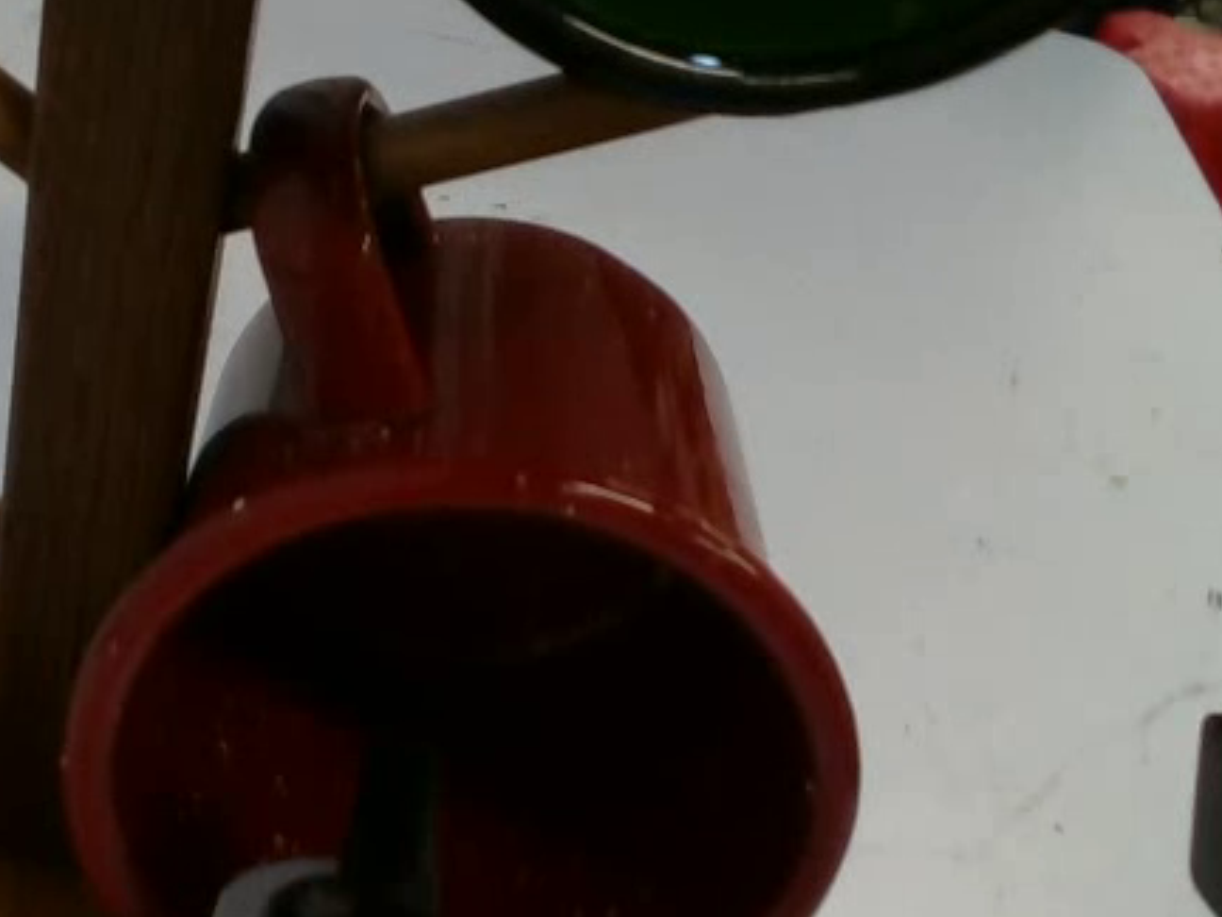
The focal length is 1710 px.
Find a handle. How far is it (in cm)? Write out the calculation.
Position in the image: (355, 363)
Opposite edges: (340, 80), (340, 420)
Size in pixels = 420 - 80 = 340 px
Actual size: about 4.4 cm
Depth = focal length * actual size / size in pixels = 1710 * 4.4 / 340 = 22.1 cm
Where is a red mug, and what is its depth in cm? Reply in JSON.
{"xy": [541, 624], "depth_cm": 29.8}
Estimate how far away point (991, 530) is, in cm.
45.3
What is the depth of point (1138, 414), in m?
0.52
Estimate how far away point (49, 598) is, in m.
0.24
